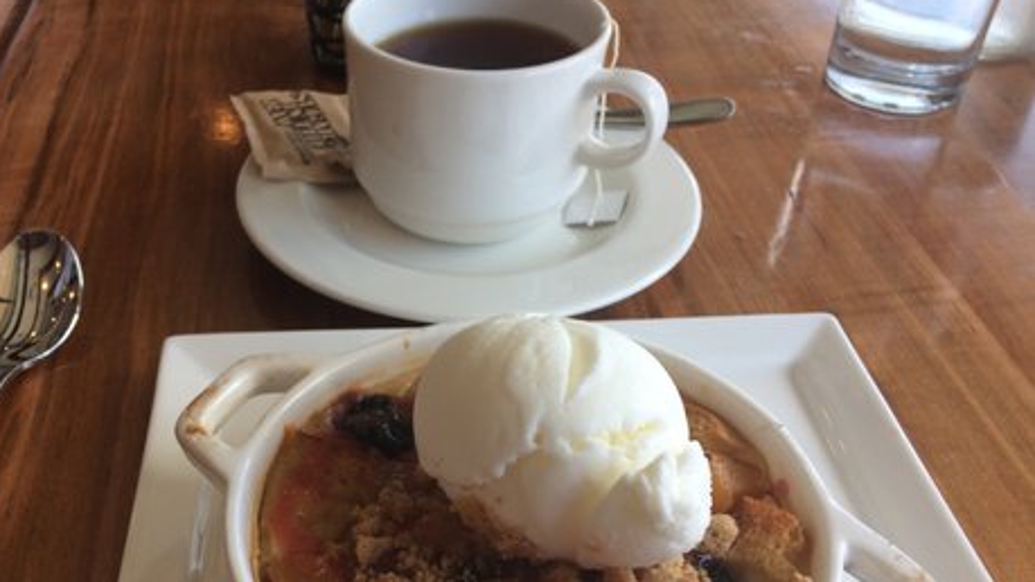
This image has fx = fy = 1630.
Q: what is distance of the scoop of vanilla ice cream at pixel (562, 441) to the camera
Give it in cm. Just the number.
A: 35.2
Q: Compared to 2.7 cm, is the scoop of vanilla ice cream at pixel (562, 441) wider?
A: yes
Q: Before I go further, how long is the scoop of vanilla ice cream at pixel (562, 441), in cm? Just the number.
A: 7.0
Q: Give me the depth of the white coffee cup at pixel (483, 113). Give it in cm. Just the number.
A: 45.0
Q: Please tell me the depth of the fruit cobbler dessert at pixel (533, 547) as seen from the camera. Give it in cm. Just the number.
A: 36.1
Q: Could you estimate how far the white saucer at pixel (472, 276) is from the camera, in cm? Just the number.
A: 46.8
